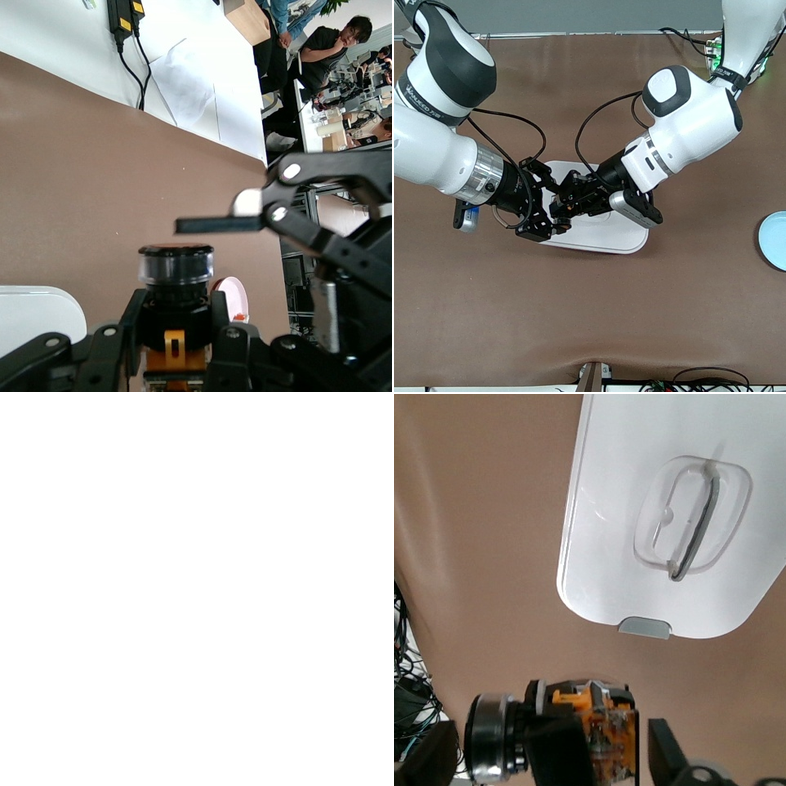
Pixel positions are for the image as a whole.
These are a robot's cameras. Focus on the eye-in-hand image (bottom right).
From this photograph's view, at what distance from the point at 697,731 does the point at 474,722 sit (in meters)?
0.888

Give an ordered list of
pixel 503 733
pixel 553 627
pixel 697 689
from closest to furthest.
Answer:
pixel 503 733 → pixel 553 627 → pixel 697 689

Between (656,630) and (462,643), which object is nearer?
(656,630)

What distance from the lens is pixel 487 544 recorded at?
1.896ft

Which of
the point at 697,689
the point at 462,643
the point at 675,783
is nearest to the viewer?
the point at 675,783

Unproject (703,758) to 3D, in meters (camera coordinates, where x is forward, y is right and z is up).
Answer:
(1.012, 0.317, -0.470)

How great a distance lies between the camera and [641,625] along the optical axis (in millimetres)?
455

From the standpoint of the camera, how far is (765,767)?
1030mm

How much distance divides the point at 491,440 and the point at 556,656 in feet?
1.455

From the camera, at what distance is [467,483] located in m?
0.512

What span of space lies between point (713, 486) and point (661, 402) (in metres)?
0.079

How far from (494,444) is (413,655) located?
539mm

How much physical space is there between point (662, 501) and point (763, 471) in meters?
0.090

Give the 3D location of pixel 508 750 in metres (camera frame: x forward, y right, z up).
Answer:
(0.141, -0.032, -0.064)

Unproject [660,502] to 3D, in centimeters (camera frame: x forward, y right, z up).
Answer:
(35.1, 6.7, 8.3)

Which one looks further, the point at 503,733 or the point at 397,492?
the point at 397,492

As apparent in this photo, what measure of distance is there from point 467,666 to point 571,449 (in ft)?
1.765

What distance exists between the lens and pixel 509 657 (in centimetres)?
76.8

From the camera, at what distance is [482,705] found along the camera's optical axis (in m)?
0.150

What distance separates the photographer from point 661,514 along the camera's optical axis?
0.360m

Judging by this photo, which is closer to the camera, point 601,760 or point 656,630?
point 601,760

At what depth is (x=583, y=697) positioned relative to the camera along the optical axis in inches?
6.27

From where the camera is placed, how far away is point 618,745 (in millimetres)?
151
